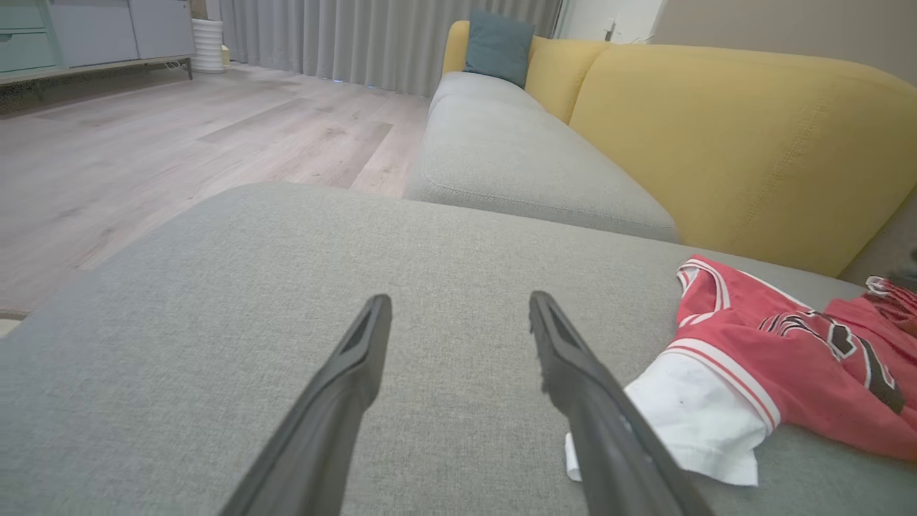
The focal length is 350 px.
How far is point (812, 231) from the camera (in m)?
0.618
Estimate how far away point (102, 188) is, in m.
1.051
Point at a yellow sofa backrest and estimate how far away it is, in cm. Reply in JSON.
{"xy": [762, 138], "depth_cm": 60.1}
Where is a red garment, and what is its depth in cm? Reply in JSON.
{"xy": [819, 366], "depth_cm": 23.2}
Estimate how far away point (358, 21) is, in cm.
316.8
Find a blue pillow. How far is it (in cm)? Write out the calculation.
Location: (501, 34)
Opposite edges: (468, 43), (528, 53)
Size in the image = √((528 − 468)² + (53 − 43)²) = 61 px
True size ≈ 43.7 cm
Depth = focal length × true size / size in the image = 350 × 43.7 / 61 = 250.7 cm
